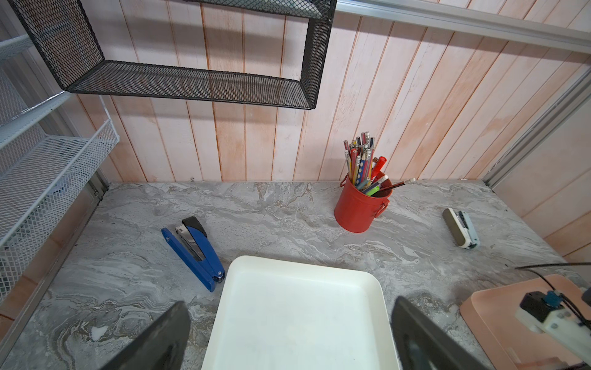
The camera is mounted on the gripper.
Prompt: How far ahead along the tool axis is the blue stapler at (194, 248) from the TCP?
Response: 0.235 metres.

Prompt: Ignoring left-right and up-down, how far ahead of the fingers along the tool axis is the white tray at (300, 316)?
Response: 0.156 metres.

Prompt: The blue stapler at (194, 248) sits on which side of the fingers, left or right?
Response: Left.

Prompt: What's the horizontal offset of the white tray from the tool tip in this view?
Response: Right: 0.017 metres.

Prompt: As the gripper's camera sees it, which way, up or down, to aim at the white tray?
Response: Down.

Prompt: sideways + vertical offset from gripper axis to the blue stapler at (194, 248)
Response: Left: 0.179 metres, then down: 0.177 metres.

